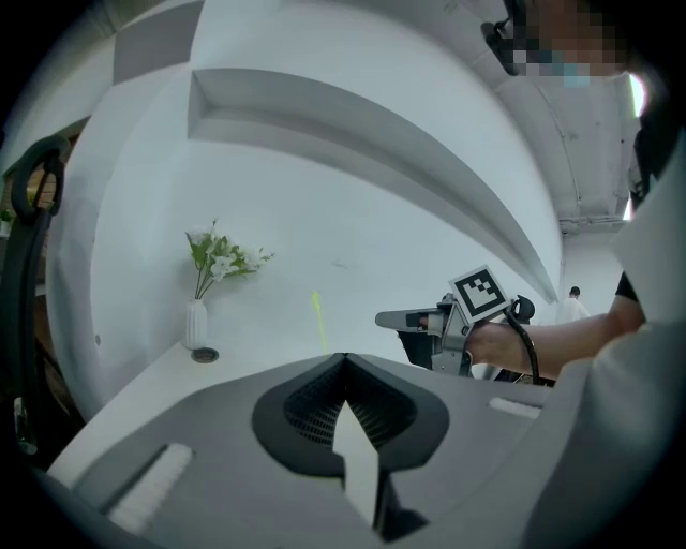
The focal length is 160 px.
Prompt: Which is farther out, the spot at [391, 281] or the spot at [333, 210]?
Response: The spot at [391, 281]

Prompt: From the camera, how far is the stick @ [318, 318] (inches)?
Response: Approx. 17.9 inches

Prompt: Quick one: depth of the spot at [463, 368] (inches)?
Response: Approx. 6.7 inches

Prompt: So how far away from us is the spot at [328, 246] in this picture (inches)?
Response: Approx. 18.0 inches

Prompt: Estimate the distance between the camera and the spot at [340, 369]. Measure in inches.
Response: Approx. 3.7 inches

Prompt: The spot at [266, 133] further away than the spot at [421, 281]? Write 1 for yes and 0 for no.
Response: 0

